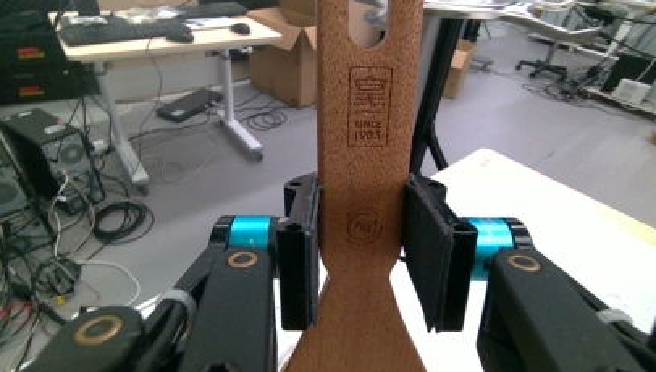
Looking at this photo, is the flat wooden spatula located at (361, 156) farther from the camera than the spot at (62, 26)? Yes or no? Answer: No
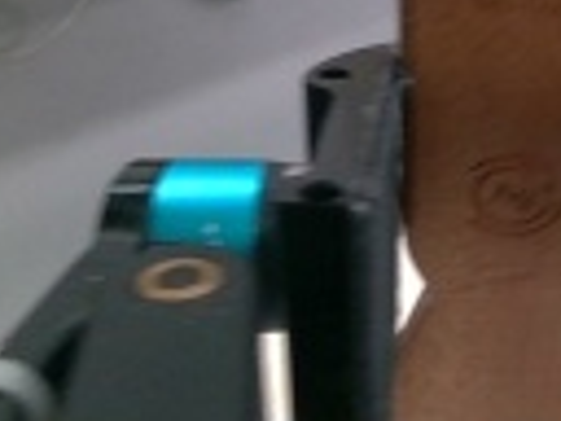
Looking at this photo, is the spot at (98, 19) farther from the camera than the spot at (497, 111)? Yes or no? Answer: Yes
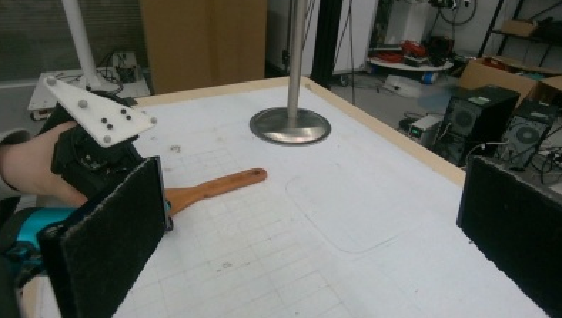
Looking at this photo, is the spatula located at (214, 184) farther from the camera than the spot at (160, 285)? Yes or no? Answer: Yes
